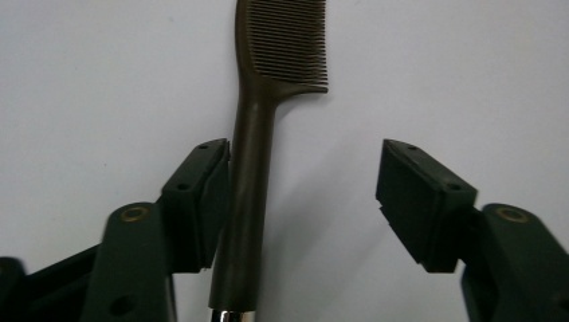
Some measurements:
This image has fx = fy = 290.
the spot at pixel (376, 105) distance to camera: 15.6 centimeters.
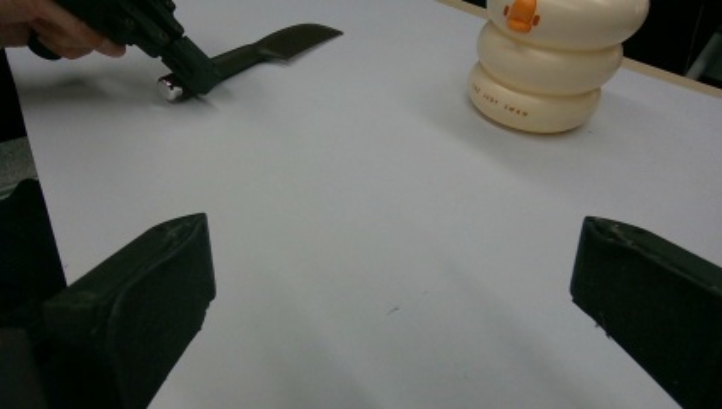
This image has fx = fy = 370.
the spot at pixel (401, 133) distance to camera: 28.8 centimeters.
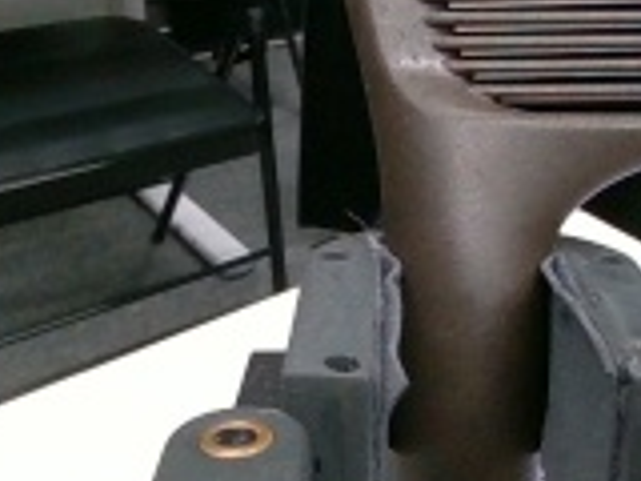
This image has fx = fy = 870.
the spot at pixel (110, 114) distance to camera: 109.6 centimeters.
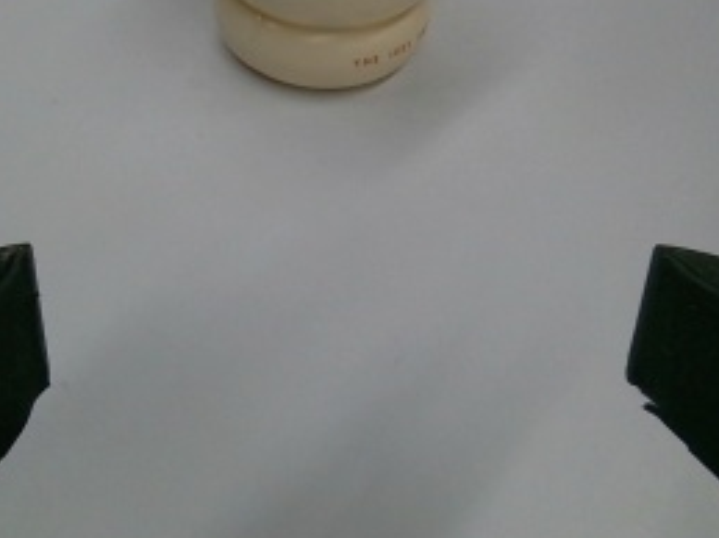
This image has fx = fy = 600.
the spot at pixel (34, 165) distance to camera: 23.4 centimeters.
